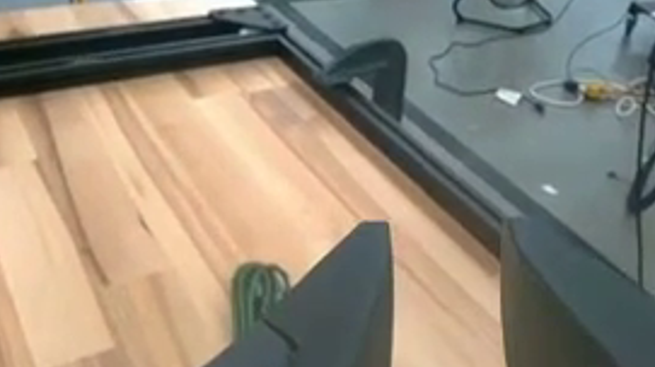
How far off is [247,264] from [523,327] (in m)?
0.418

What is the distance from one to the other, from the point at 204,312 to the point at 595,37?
9.738ft

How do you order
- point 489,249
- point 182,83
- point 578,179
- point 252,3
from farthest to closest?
point 578,179, point 252,3, point 182,83, point 489,249

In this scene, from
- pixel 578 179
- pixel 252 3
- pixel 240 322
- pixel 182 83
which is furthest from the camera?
pixel 578 179

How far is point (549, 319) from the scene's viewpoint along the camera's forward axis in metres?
0.085

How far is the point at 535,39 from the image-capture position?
3071 mm

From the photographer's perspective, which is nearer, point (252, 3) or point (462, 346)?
point (462, 346)

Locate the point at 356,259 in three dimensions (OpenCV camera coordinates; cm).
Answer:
(0.4, 0.9, 9.0)

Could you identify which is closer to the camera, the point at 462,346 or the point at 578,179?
the point at 462,346

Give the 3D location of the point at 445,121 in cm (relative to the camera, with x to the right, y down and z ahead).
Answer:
(37.7, -19.6, 245.0)

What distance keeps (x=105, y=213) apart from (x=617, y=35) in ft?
9.904

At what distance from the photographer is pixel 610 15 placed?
334.6 centimetres

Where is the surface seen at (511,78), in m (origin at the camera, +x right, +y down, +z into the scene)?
(0.662, -0.377, 2.755)

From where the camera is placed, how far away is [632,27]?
321.2 cm

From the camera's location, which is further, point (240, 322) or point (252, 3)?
point (252, 3)

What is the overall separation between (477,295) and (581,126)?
2.120 metres

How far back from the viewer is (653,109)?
8.561 ft

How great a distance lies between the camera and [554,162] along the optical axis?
90.15 inches

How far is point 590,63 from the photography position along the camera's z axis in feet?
9.559

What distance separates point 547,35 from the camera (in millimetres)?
3104

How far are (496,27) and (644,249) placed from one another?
1417 millimetres

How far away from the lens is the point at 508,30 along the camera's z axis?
311.8 cm

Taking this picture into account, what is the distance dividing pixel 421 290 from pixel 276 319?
443mm
